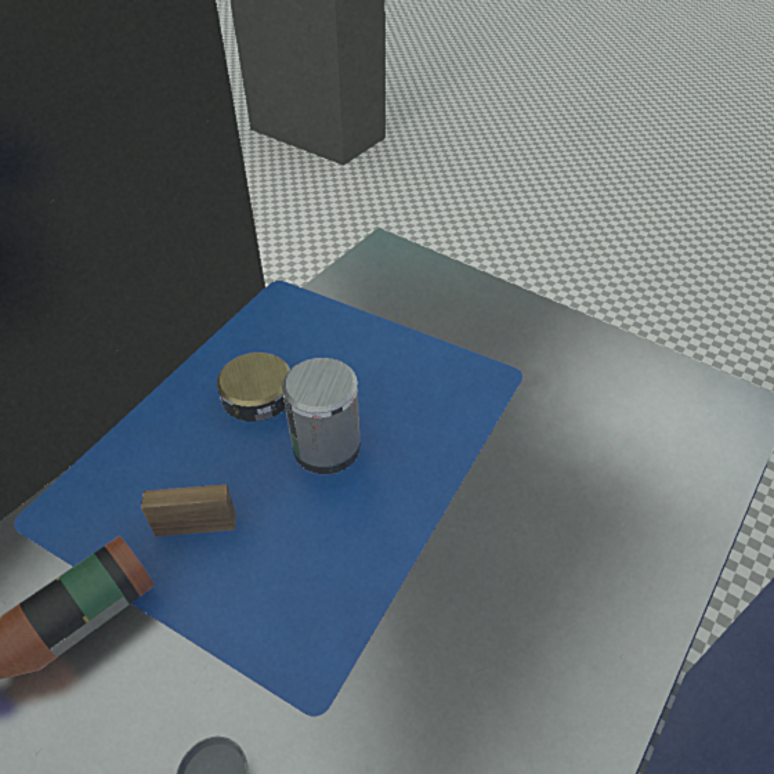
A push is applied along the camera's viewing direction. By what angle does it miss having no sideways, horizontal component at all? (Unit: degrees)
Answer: 43
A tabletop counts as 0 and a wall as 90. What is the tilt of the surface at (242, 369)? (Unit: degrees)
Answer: 0
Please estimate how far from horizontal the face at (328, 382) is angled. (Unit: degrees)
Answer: 0
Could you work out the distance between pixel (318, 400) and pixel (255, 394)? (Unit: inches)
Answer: 5.3
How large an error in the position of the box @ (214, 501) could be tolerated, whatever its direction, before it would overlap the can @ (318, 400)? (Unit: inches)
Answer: 3.3
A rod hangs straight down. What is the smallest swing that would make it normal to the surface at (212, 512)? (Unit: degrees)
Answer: 90
